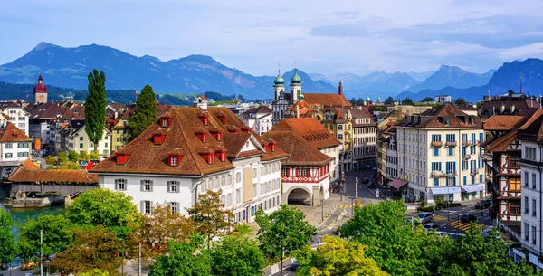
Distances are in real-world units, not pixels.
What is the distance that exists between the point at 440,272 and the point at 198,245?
53.1ft

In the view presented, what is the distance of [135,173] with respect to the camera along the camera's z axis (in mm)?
67625

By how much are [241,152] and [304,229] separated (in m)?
22.0

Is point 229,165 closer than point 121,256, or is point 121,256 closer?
point 121,256

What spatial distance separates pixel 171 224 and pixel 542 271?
25308 millimetres

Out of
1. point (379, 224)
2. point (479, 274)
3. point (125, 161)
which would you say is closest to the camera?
point (479, 274)

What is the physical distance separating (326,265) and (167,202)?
88.7 ft

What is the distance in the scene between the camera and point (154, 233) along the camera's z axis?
173 ft

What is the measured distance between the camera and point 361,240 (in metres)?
48.6

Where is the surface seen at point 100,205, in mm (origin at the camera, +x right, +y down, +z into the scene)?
(-13341, 5308, 58688)

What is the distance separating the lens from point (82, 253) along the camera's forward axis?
161 feet

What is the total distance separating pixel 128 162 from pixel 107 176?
8.00ft

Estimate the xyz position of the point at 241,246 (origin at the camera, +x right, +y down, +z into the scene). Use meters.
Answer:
(-1.94, 6.96, 48.06)

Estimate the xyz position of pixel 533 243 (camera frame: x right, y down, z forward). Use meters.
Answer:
(18.98, 7.67, 54.38)

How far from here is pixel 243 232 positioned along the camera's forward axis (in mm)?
57750

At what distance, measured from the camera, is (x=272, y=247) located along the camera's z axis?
54688 millimetres

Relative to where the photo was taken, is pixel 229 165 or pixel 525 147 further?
pixel 229 165

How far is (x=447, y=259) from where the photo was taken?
46906mm

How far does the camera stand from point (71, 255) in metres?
48.9

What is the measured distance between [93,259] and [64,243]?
22.5 ft

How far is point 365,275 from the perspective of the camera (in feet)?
136

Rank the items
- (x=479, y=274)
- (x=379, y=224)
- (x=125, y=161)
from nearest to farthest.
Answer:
(x=479, y=274)
(x=379, y=224)
(x=125, y=161)
